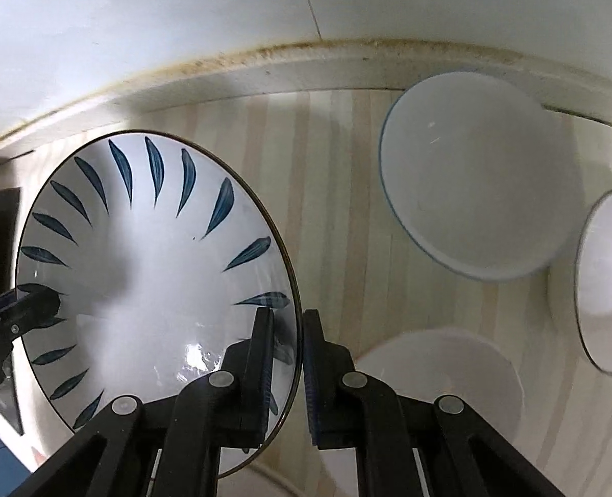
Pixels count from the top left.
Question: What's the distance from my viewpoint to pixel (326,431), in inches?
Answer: about 2.6 in

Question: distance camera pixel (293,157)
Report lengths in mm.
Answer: about 203 mm

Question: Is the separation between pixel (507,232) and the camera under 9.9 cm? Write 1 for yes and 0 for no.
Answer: 0

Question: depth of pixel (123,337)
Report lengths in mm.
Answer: about 156 mm

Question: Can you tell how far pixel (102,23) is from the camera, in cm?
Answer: about 13.5 cm

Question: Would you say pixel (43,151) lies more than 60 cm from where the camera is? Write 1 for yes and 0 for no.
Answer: 0

